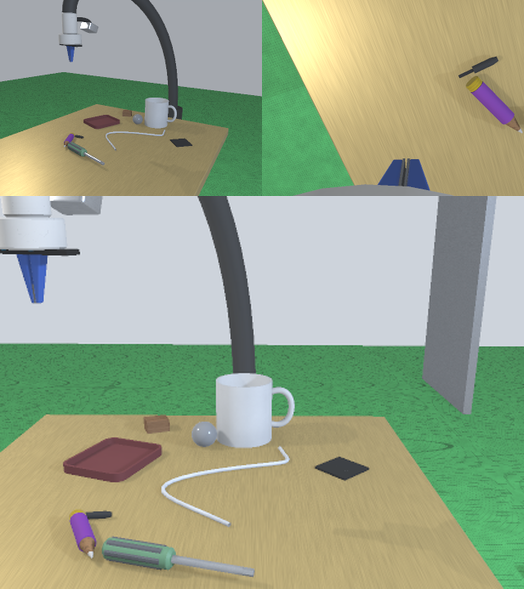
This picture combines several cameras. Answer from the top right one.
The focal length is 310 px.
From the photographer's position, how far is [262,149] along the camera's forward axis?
1.225m

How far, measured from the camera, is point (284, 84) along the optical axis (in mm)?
1127

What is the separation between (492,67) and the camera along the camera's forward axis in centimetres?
34.0

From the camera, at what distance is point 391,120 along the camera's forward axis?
37.7 cm

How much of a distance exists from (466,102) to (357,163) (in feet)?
0.525

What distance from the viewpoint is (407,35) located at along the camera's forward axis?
34.1 cm

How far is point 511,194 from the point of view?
1.286 feet

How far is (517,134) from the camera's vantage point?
1.191 feet

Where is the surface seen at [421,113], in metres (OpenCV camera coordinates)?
(0.035, 0.019, 0.370)

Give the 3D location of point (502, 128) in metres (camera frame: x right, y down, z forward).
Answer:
(0.135, 0.038, 0.363)

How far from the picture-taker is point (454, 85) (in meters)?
0.353

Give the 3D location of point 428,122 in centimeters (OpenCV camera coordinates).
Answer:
(4.4, 2.9, 37.2)

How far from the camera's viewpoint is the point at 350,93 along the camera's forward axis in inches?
14.66
